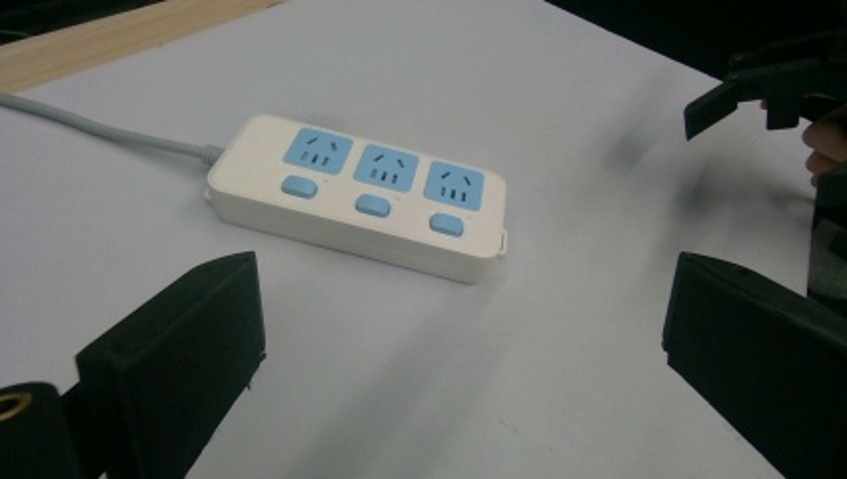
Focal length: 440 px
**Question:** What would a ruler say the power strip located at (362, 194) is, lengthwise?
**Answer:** Roughly 16.8 cm

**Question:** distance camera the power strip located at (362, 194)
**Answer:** Roughly 24.2 cm

